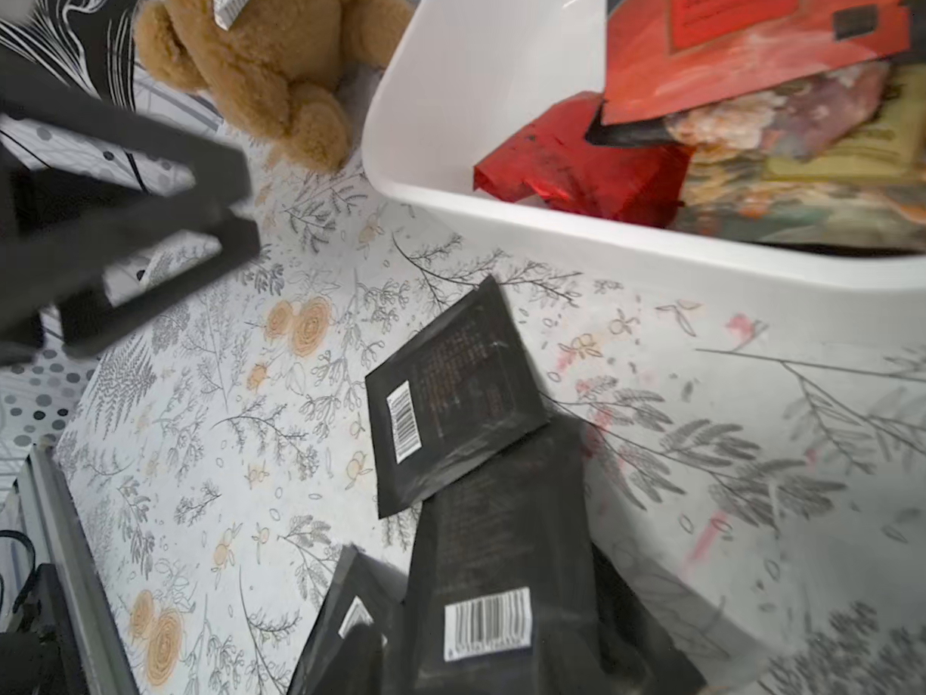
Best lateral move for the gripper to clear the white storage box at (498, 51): left.
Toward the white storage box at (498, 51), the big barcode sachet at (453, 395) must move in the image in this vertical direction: up.
